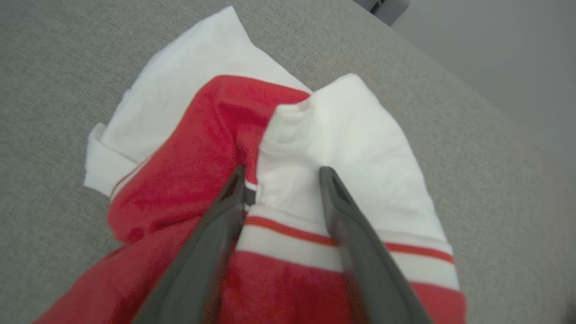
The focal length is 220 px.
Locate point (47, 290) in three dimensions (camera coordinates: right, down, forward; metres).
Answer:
(-0.117, 0.064, 0.099)

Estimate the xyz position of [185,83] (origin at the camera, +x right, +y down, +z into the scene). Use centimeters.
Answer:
(-5.8, -4.3, 12.6)

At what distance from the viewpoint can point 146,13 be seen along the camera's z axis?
144mm

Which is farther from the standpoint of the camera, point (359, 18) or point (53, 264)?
point (359, 18)

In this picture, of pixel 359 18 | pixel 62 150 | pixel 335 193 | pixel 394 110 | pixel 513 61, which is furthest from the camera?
pixel 513 61

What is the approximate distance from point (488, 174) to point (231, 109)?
0.23 metres

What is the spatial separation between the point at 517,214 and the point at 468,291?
0.324ft

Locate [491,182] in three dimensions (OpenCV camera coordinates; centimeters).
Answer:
(18.8, 2.2, 19.4)

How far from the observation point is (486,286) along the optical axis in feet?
0.54

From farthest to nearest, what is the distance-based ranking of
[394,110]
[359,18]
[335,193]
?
[359,18]
[394,110]
[335,193]

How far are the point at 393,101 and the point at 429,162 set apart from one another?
0.192 feet

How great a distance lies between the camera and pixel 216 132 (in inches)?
4.16

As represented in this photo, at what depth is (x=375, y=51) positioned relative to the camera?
0.20 m

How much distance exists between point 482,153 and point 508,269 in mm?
103

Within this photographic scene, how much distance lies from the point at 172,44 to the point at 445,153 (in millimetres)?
221

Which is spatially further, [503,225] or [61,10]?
[503,225]

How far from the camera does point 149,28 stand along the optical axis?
0.14 meters

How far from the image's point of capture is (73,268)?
4.08 inches

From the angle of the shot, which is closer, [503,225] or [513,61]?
[503,225]

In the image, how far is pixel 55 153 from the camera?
11.1 cm

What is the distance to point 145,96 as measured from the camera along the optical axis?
4.56 inches

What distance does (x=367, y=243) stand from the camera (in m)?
0.07

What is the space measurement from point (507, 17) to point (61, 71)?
1.903ft
